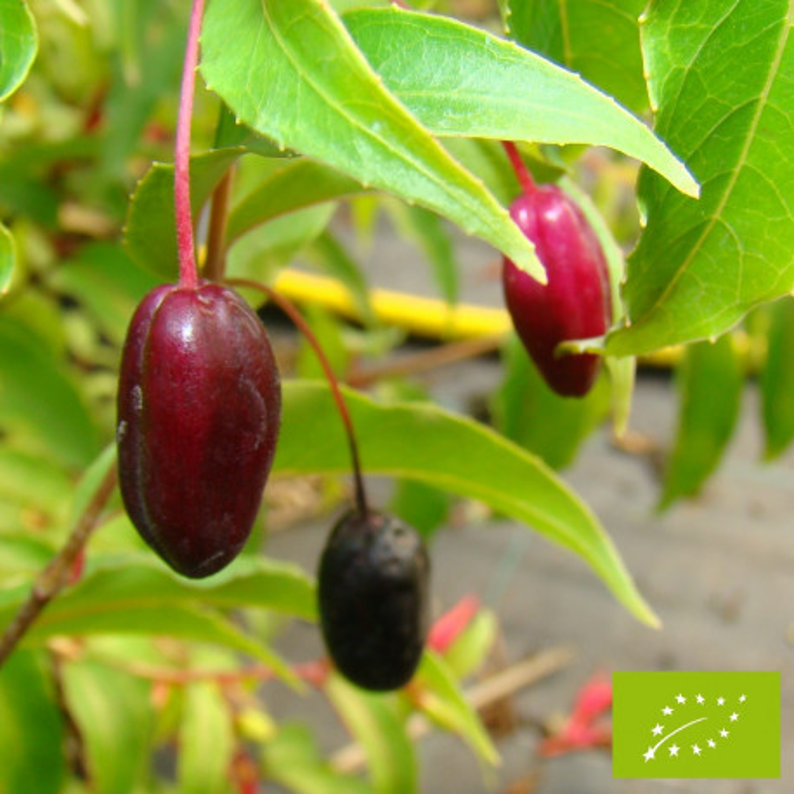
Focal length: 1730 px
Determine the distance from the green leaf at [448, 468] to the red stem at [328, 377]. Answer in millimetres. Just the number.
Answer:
20
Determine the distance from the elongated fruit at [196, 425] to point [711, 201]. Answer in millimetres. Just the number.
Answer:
41
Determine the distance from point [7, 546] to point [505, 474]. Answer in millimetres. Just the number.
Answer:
64
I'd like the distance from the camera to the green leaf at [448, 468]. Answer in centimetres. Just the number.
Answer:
17.0
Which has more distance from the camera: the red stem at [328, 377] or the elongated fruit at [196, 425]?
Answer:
red stem
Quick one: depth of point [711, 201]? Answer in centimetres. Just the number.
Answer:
12.8
